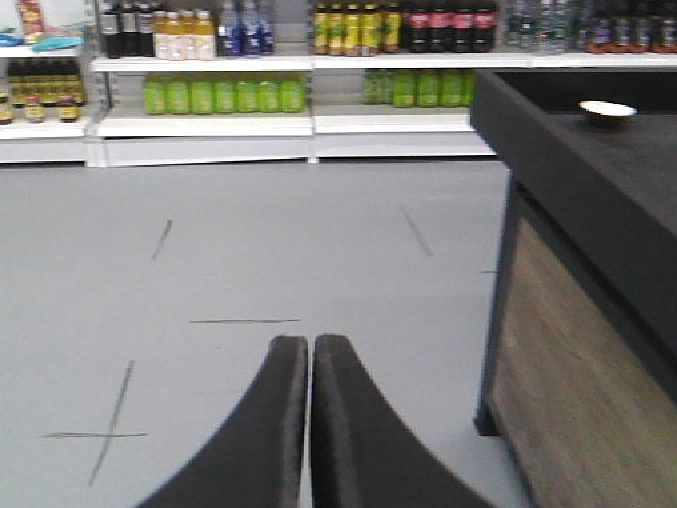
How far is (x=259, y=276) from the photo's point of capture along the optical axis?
6.625 feet

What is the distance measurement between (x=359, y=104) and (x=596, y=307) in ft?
7.782

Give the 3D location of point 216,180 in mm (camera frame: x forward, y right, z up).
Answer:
(2673, -501, 300)

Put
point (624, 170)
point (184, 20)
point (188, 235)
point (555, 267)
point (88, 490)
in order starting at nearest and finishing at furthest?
point (624, 170) → point (555, 267) → point (88, 490) → point (188, 235) → point (184, 20)

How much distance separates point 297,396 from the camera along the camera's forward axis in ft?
0.308

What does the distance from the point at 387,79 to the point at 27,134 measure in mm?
1602

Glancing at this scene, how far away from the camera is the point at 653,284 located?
0.658 metres

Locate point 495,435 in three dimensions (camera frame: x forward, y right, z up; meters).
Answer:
(1.461, 0.333, -0.387)

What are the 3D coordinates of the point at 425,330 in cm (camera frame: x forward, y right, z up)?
(179.3, 23.1, -20.3)

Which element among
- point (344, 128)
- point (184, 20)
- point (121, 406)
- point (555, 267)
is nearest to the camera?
point (555, 267)

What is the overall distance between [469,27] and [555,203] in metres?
2.194

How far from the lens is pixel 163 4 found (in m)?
2.806

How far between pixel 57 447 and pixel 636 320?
1151 millimetres

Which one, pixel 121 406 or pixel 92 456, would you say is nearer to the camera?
pixel 92 456

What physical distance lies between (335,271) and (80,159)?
1.380m

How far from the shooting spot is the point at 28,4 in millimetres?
2791

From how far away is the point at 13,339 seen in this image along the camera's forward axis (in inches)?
67.34

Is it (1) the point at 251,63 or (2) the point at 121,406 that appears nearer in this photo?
(2) the point at 121,406

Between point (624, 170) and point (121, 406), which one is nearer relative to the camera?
point (624, 170)

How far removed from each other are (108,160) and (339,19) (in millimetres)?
1154

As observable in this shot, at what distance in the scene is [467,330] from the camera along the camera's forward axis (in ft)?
5.900

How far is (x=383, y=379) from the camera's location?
63.48 inches

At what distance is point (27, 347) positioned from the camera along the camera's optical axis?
5.525 feet
